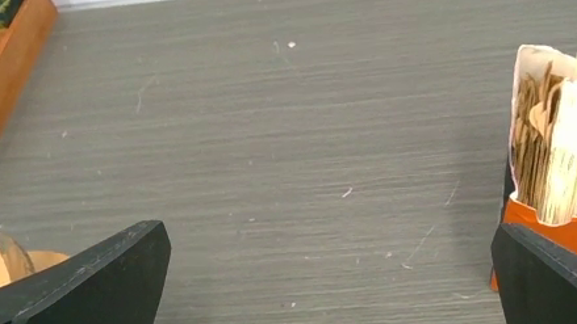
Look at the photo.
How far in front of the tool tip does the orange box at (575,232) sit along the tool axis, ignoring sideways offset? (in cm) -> 10.2 centimeters.
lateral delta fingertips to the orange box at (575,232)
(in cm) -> Right 14.3 centimeters.
